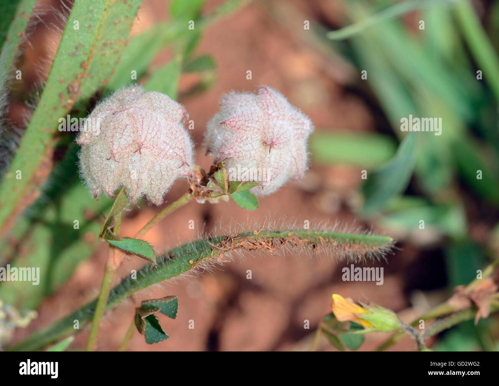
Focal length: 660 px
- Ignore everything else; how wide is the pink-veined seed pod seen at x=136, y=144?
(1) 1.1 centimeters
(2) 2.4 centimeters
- 1
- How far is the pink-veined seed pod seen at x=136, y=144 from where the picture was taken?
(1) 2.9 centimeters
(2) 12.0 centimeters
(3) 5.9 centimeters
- 3
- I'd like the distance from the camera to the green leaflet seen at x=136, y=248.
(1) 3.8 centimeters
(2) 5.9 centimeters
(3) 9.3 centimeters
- 2
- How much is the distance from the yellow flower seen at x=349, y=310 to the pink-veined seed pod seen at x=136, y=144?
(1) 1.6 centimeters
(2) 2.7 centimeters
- 2
